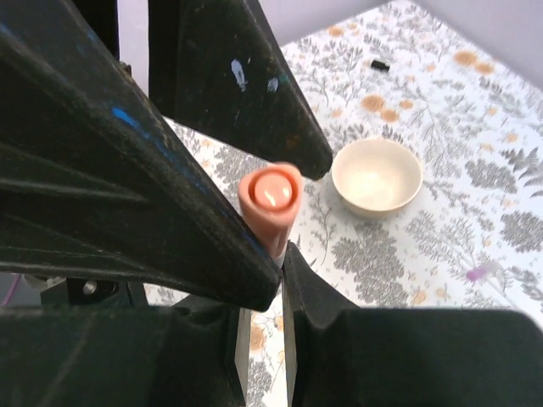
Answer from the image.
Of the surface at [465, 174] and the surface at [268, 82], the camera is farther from the surface at [465, 174].
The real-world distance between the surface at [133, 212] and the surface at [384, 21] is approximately 79.0 cm.
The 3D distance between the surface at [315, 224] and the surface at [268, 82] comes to 38.0 cm.
